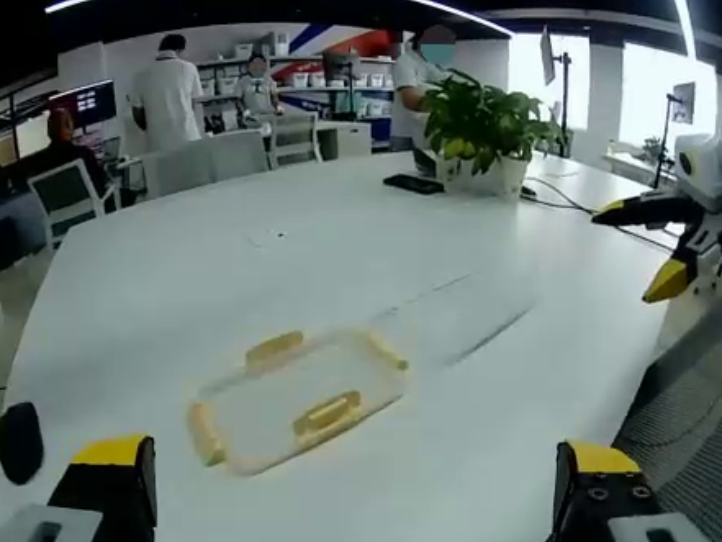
Prompt: What's the depth of the point at (469, 198) in this frame? [centimeters] No need to be exact.
Response: 83 centimeters

Prompt: What's the depth of the point at (586, 120) in this frame? [centimeters] No need to be exact.
Response: 426 centimeters

Prompt: What's the depth of the point at (437, 426) in this frame? [centimeters] No need to be exact.
Response: 26 centimeters

Prompt: What's the depth of the point at (439, 470) in this frame? [centimeters] No need to be exact.
Response: 23 centimeters

Prompt: What's the depth of the point at (234, 436) in this frame? [centimeters] No need to be exact.
Response: 25 centimeters

Prompt: What's the depth of the point at (341, 472) in this frame? [centimeters] No need to be exact.
Response: 23 centimeters

Prompt: depth of the point at (270, 436)
[centimeters] No need to be exact.
Response: 25 centimeters

Prompt: What's the distance between the point at (439, 470) and the point at (586, 120)? [centimeters] No need to be exact.
Response: 594 centimeters

